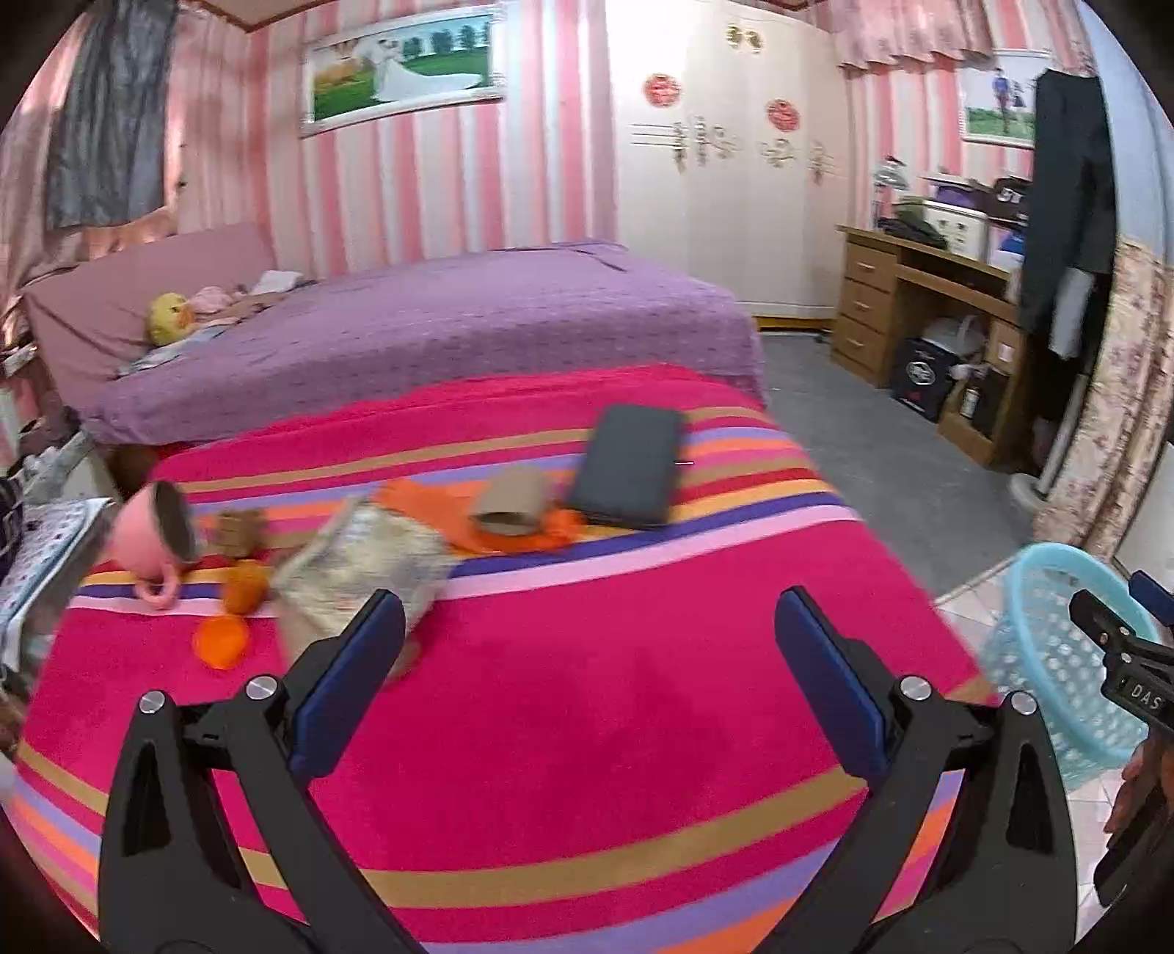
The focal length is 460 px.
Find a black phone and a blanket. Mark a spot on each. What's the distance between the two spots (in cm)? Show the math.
Black phone: at (632, 464), depth ≈ 35.0 cm
Blanket: at (588, 697), depth ≈ 20.4 cm
Gap in the image plane ≈ 12.1 cm
Depth gap = 35.0 - 20.4 = 14.6 cm
Distance = sqrt(gap in the image plane^2 + depth gap^2) = sqrt(12.1^2 + 14.6^2) = 19.0 cm
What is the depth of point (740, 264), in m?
2.32
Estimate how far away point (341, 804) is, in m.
0.14
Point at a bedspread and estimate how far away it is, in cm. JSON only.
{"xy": [439, 329], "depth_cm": 96.3}
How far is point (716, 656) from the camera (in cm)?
21.9
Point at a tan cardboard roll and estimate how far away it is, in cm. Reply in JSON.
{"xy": [513, 501], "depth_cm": 30.6}
